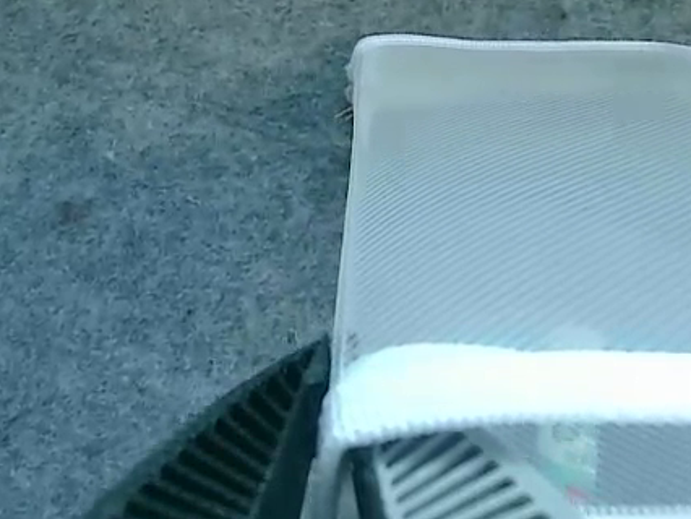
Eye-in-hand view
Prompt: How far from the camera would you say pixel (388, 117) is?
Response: ~267 mm

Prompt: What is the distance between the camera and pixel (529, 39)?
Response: ~279 mm

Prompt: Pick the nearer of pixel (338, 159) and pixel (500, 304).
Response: Pixel (500, 304)

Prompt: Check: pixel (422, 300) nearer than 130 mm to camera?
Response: No

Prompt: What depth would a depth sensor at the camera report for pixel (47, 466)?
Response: ~254 mm

